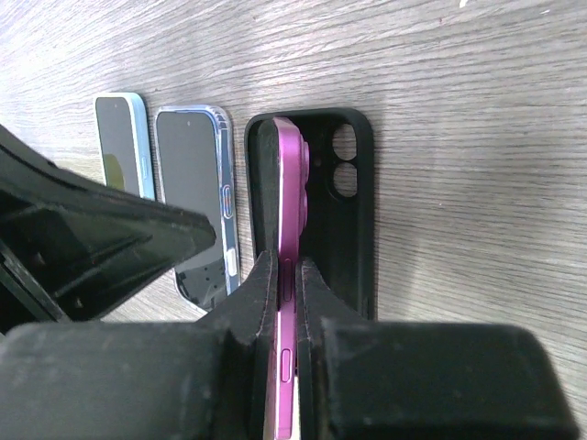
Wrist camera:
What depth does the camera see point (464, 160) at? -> Approximately 14 cm.
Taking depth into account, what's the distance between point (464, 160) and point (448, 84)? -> Best guess: 3 cm.
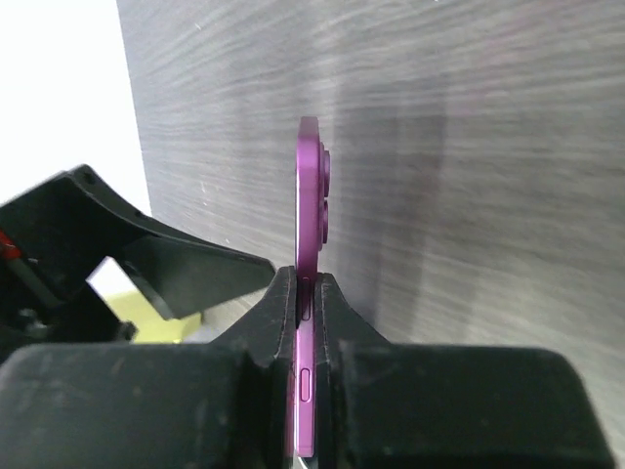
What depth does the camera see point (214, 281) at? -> Approximately 21 cm.
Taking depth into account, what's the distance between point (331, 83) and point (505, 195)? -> Best guess: 11 cm.
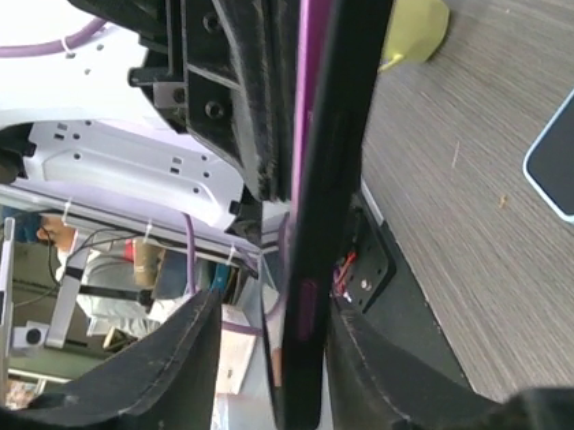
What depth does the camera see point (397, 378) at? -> Approximately 8 cm.
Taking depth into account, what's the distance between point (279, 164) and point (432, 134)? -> Best guess: 41 cm.
